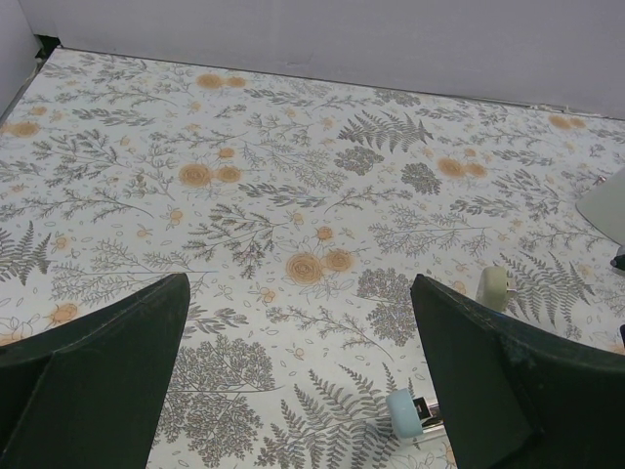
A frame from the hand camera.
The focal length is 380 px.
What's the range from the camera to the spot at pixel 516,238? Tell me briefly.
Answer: I'd say 492mm.
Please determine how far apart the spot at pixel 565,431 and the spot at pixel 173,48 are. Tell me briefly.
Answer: Estimated: 699mm.
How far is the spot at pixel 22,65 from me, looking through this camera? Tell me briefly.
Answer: Looks like 573mm.
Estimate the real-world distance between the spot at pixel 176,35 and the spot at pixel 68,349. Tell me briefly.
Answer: Approximately 649mm.
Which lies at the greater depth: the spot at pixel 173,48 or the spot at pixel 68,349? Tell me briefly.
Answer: The spot at pixel 173,48 is further away.
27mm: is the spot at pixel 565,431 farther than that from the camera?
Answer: Yes.
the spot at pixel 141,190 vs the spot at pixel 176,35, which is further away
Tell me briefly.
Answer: The spot at pixel 176,35, I'd say.
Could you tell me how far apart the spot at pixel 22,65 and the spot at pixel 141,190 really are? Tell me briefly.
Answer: They're about 337mm apart.
